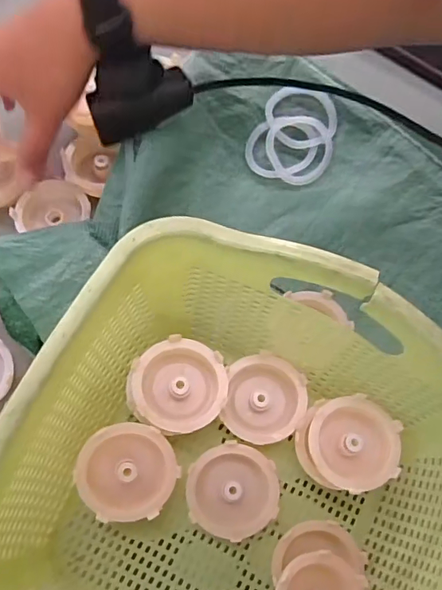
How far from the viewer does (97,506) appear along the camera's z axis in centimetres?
24.4

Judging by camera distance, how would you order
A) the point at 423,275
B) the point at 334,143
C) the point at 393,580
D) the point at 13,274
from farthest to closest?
1. the point at 334,143
2. the point at 423,275
3. the point at 13,274
4. the point at 393,580

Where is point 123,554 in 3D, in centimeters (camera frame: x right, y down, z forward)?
(-6.3, 16.7, 26.3)

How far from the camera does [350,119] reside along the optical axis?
428 millimetres

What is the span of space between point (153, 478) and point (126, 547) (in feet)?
0.175

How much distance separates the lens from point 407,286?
1.193ft

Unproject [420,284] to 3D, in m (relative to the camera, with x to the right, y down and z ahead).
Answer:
(0.151, -0.003, 0.363)

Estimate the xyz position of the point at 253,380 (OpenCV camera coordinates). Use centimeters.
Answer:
(2.2, 6.1, 31.1)

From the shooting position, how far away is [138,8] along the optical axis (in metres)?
0.326

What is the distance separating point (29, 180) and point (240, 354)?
7.99 inches

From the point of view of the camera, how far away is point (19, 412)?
0.658 ft

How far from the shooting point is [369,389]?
29.1 centimetres

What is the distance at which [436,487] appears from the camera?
25.8 cm

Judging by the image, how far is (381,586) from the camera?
0.809 feet

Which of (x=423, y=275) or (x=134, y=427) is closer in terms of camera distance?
(x=134, y=427)

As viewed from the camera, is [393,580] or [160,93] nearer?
[393,580]

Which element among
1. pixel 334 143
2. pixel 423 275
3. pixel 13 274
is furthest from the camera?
pixel 334 143

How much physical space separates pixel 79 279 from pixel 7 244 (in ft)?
0.184

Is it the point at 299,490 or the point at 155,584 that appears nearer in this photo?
the point at 155,584

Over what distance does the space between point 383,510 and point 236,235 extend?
0.202 m

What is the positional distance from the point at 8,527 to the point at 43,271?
0.169 m

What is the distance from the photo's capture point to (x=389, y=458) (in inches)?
10.66

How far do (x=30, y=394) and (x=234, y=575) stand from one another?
0.572 feet
